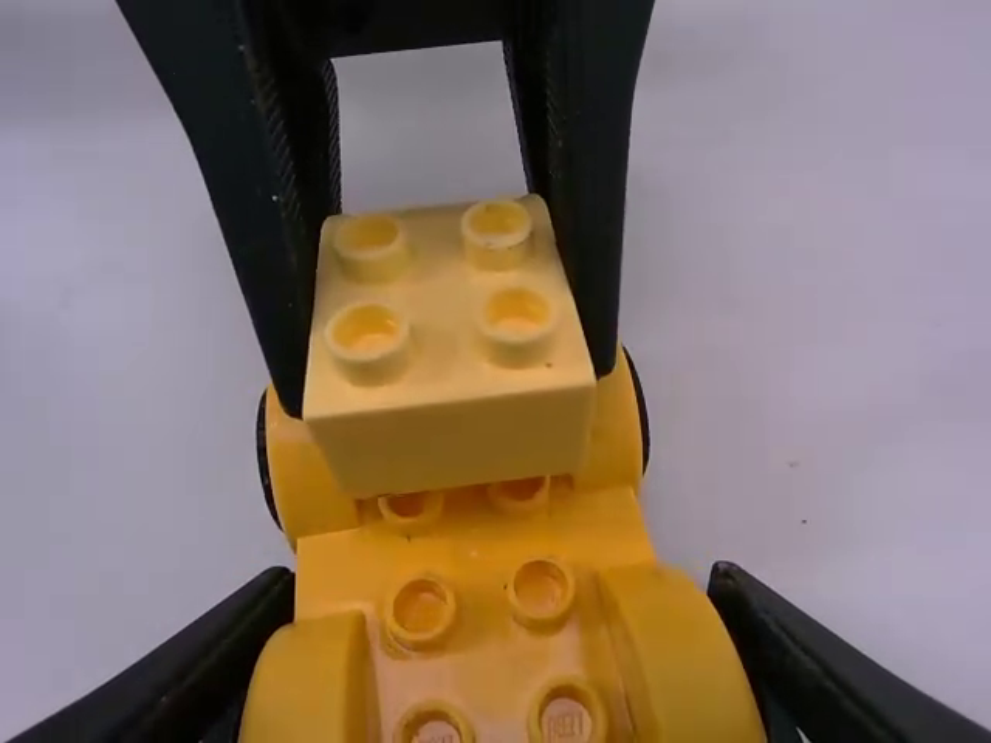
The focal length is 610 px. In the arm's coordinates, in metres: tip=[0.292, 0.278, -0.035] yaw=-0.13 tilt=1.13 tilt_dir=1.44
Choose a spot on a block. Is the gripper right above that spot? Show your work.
Block: at (448, 336)
Spot straight below the gripper: (501, 601)
Offset right in the picture ≈ -0.006 m
Offset up in the picture ≈ 0.017 m
Picture right, in the arm's axes = (cos(yaw), sin(yaw)) = (cos(-0.13), sin(-0.13)) = (0.992, -0.130)
Picture up, in the arm's axes = (-sin(yaw), cos(yaw)) = (0.130, 0.992)
Move = offset right · picture right + offset up · picture up = -0.006 · (0.992, -0.130) + 0.017 · (0.130, 0.992) = (-0.004, 0.018) m
New position = tip + move = (0.292, 0.278) + (-0.004, 0.018) = (0.288, 0.296) m
Length of the move = √((-0.004)² + 0.018²) = 0.018 m
Lined up (within 0.02 m)? 0.018 < 0.02, so yes
